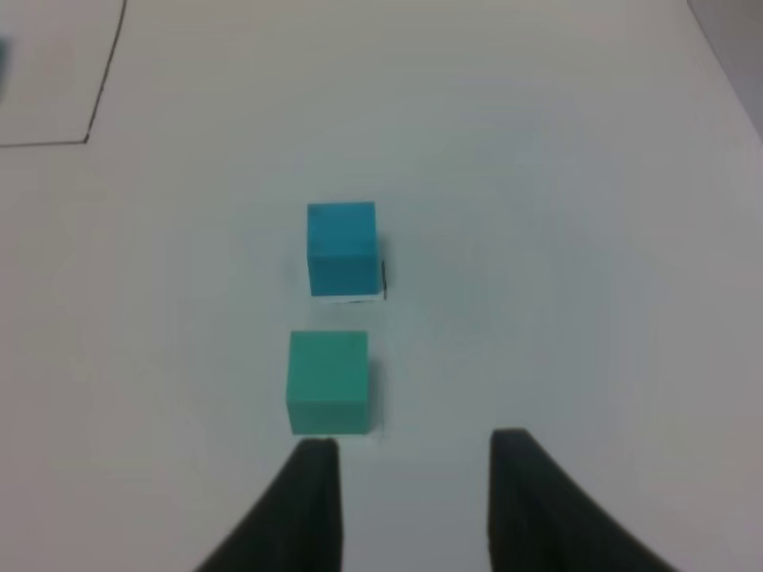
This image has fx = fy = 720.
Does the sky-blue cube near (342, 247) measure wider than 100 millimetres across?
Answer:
No
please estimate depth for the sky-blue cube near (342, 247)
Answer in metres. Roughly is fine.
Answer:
Roughly 0.41 metres.
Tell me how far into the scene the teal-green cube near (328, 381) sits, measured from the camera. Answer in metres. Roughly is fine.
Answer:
0.36 metres from the camera.
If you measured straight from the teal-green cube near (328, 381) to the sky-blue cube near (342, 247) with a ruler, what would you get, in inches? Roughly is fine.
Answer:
The distance is about 3 inches.
